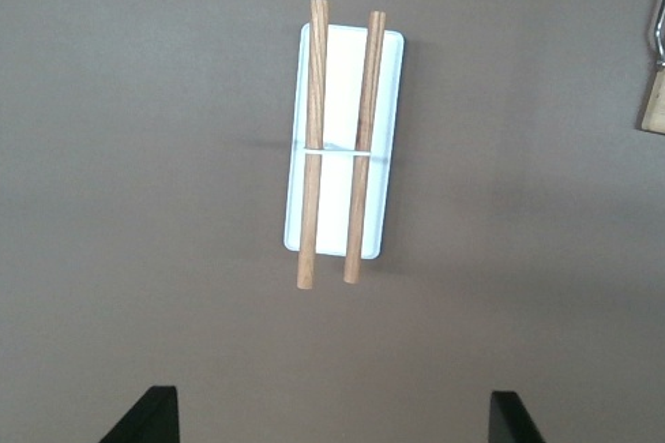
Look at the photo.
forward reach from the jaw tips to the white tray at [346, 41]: 38.0 cm
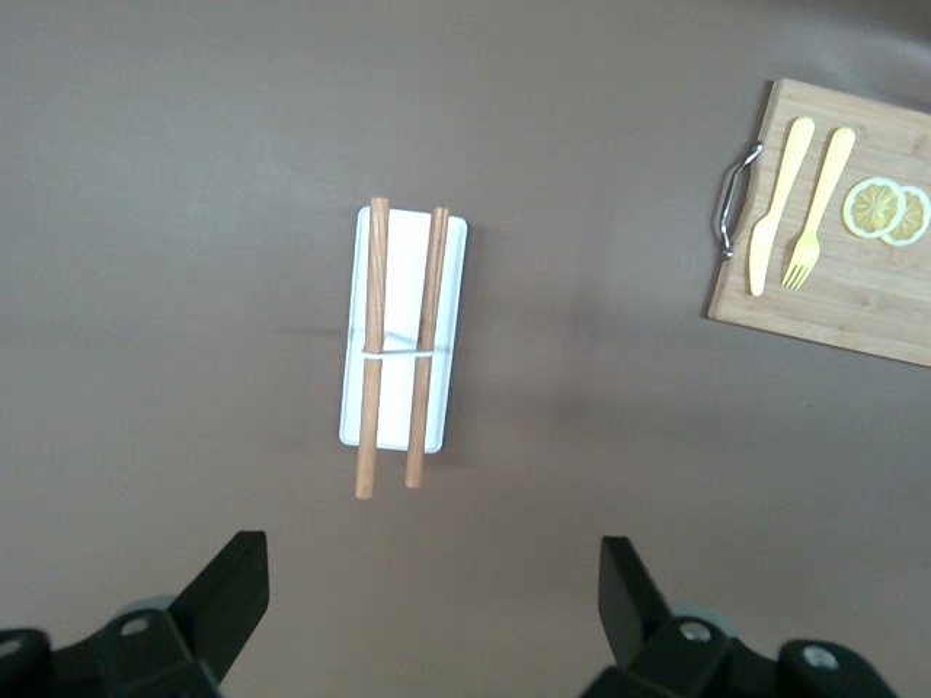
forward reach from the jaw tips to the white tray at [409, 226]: 38.1 cm
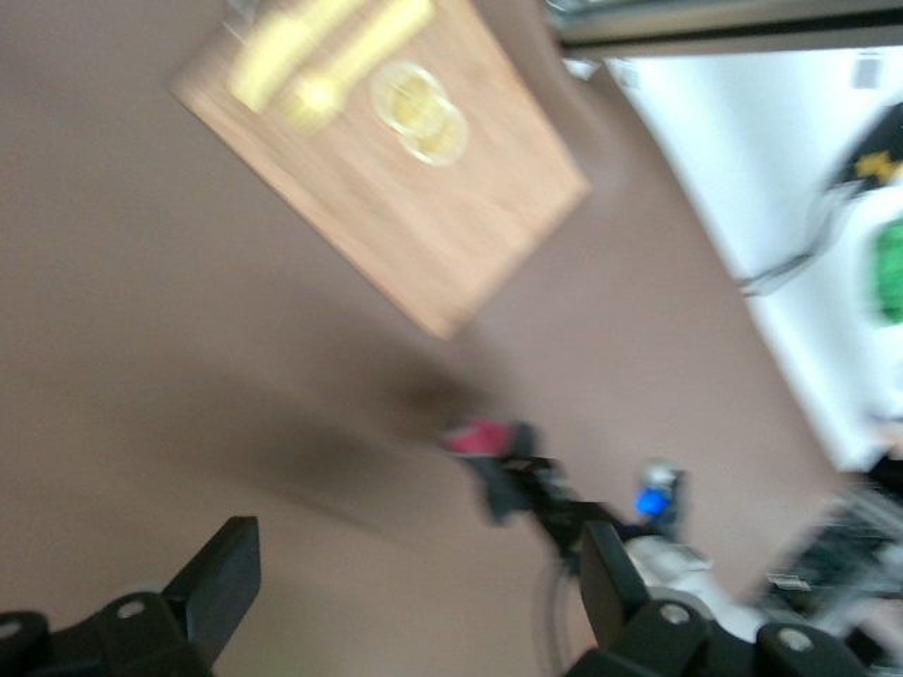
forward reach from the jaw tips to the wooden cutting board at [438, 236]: 40.7 cm
